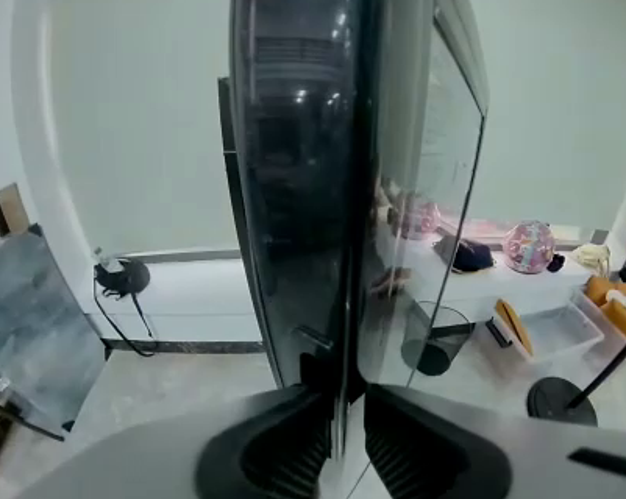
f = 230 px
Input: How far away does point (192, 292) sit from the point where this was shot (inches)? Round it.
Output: Maybe 39 inches.
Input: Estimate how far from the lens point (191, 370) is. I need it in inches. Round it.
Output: Roughly 40 inches.
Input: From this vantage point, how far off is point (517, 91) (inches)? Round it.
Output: The depth is 27 inches.
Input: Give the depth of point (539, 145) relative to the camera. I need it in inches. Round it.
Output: Point (539, 145) sits about 31 inches away.
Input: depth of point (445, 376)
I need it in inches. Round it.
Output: Estimated at 35 inches.
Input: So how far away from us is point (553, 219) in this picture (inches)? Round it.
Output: That's 38 inches.
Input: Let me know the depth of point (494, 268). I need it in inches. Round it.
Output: The depth is 38 inches.
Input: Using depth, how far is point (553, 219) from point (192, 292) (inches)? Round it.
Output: Roughly 78 inches in a straight line.
